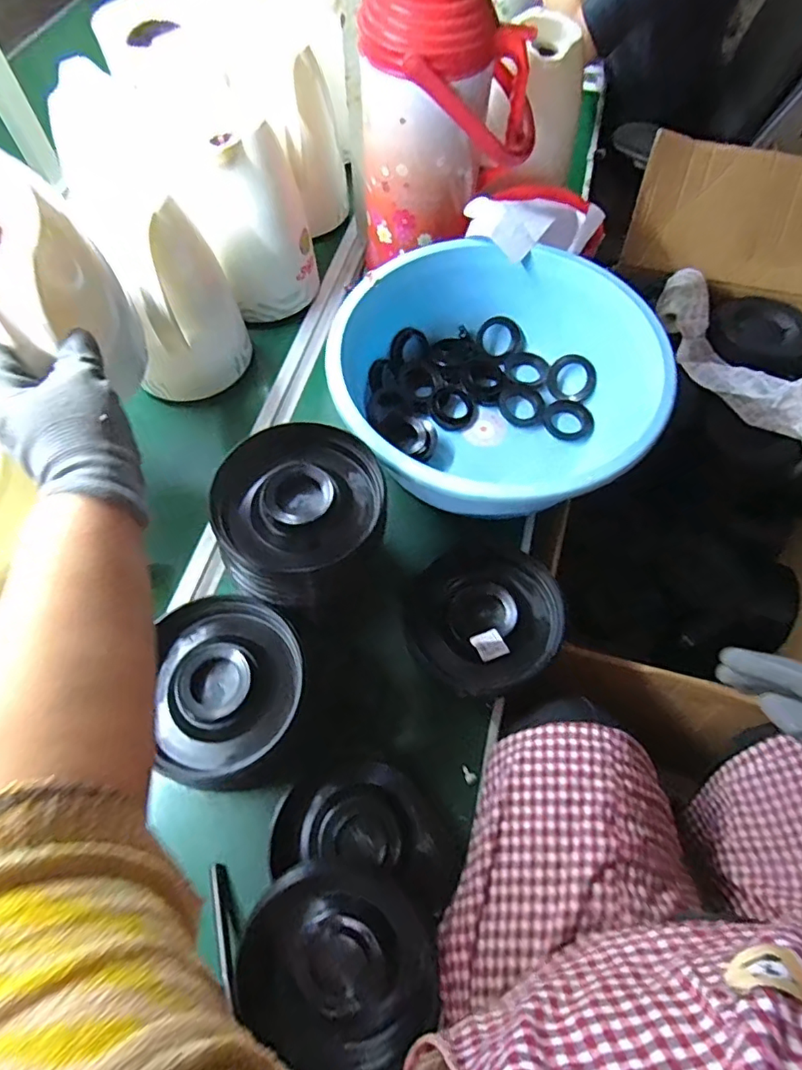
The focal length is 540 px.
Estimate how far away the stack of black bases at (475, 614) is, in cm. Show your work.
Endpoints: (402, 616), (566, 616)
Physical span ~ 17.1 cm
Span in the image = 566 - 402 = 164 px
Depth = focal length * physical span / span in the image = 540 * 17.1 / 164 = 56.3 cm
